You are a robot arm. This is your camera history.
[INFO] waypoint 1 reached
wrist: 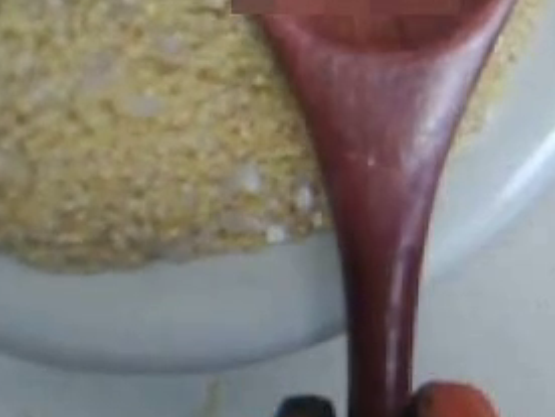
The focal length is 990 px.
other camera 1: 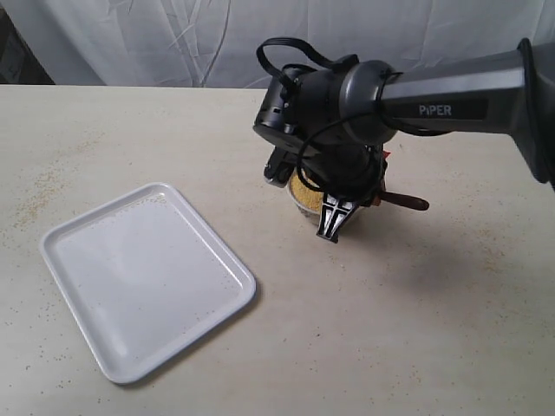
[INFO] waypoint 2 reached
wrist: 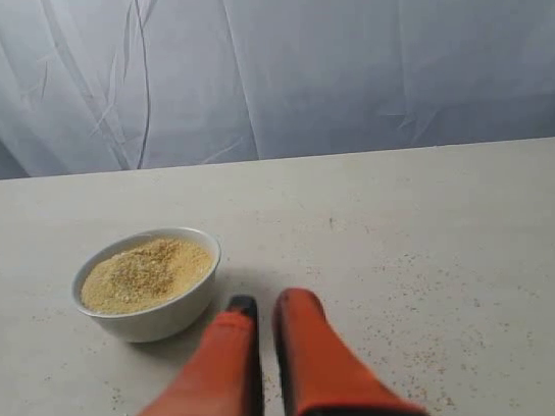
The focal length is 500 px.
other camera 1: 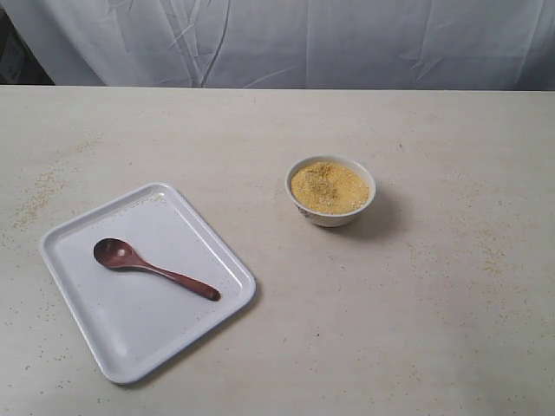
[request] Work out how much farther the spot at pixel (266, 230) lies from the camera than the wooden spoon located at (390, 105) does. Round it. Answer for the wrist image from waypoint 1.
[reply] 1 inch.
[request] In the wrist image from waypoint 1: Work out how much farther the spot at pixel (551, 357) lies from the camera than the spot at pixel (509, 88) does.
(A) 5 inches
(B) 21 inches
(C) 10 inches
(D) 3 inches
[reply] A
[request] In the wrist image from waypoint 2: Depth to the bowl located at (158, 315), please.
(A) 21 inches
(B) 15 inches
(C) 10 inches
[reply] B
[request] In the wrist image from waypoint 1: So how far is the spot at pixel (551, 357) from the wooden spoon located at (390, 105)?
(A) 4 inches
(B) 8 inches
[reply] B
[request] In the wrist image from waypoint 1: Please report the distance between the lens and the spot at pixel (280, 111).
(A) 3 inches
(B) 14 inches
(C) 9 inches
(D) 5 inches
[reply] D
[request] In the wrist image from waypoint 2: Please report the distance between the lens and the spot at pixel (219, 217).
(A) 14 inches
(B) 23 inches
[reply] B
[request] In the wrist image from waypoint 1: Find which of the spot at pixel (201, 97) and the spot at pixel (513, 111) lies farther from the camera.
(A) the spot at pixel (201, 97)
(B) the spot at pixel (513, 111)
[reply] B
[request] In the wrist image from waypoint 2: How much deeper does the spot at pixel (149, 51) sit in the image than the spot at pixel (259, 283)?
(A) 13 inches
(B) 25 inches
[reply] A
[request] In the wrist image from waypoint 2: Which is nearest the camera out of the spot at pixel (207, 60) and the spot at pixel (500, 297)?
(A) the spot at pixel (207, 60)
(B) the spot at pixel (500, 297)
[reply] B
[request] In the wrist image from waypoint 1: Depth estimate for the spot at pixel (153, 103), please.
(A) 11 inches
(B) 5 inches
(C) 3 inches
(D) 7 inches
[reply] B
